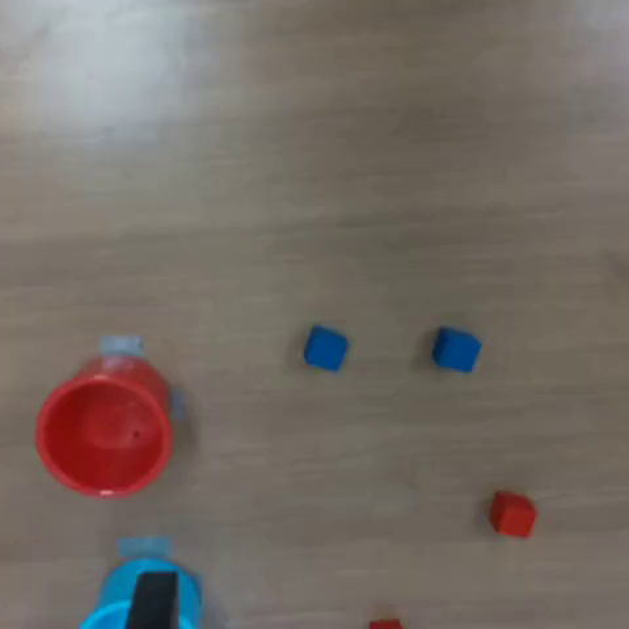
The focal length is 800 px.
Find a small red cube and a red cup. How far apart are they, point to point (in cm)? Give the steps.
Small red cube: at (513, 516), depth ≈ 63.0 cm
Red cup: at (102, 425), depth ≈ 63.3 cm
Offset across the image ≈ 32.9 cm
Depth offset = 63.3 − 63.0 = 0.3 cm
Total distance = √(offset across the image² + depth offset²) = √(32.9² + 0.3²) = 32.9 cm
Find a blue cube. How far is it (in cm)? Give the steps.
Position in the image: (326, 346)
Opposite edges: (307, 341), (345, 356)
Size in pixels = √((345 − 307)² + (356 − 341)²) = 41 px
Actual size ≈ 3.0 cm
Distance = focal length × actual size ÷ size in pixels = 800 × 3.0 ÷ 41 = 58.5 cm
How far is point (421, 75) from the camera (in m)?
0.567
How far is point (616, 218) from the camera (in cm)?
59.2
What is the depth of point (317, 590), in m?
0.679
